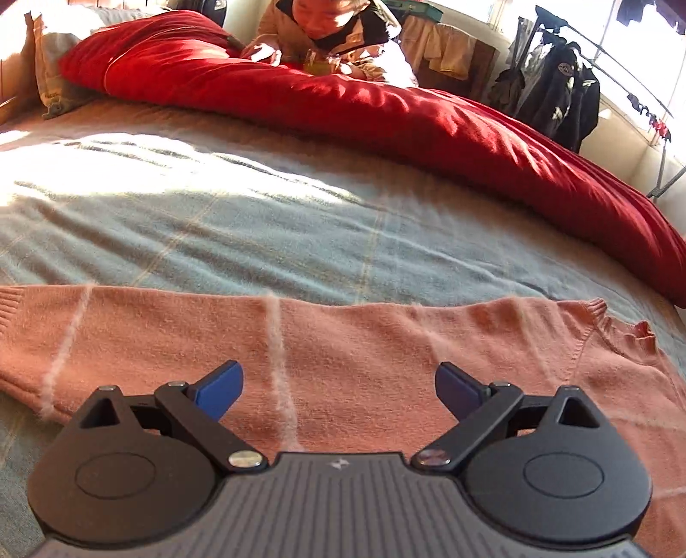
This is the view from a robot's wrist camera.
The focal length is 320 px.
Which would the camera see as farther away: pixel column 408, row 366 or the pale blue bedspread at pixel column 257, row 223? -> the pale blue bedspread at pixel column 257, row 223
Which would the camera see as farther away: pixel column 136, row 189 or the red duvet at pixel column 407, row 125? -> the red duvet at pixel column 407, row 125
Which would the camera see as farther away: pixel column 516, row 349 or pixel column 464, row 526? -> pixel column 516, row 349
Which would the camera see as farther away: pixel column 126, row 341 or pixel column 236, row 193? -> pixel column 236, row 193
